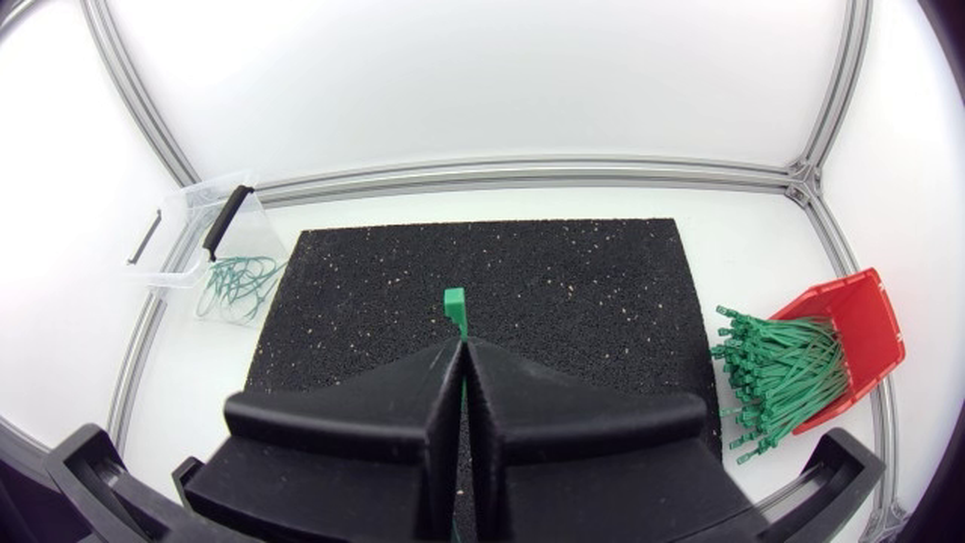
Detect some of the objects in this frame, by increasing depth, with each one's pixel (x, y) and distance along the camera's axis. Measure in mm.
- clear plastic box: [216, 239]; 327 mm
- black rubber mat: [612, 303]; 385 mm

